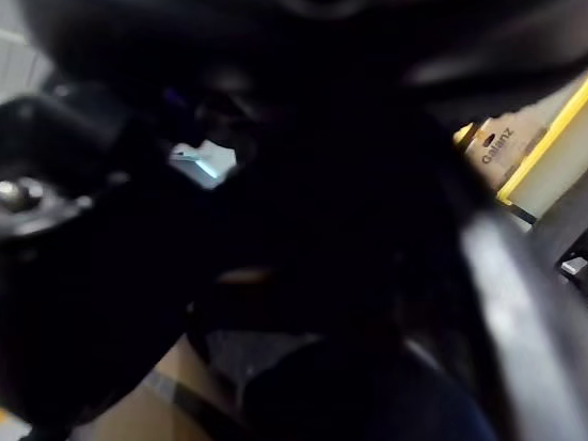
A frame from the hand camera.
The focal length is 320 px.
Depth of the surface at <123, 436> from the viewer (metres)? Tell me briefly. The camera is separated from the surface at <123, 436> by 0.065 m.
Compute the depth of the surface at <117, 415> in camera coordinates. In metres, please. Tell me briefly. Relative to the camera, the surface at <117, 415> sits at a depth of 0.064 m.
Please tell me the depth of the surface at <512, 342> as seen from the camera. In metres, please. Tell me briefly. The surface at <512, 342> appears at a camera distance of 0.048 m.
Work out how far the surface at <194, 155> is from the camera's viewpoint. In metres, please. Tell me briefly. From the lens, the surface at <194, 155> is about 0.057 m away.
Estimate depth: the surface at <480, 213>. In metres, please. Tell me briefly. The z-distance from the camera to the surface at <480, 213> is 0.051 m.
